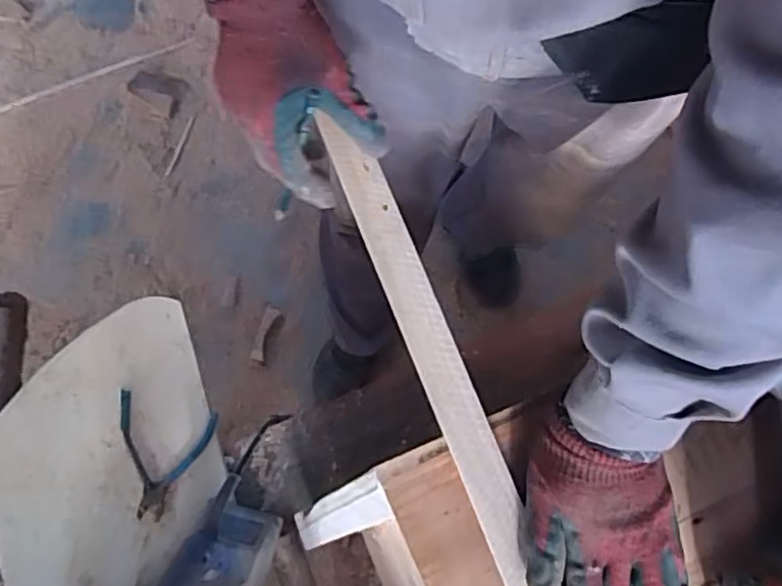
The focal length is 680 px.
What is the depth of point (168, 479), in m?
0.710
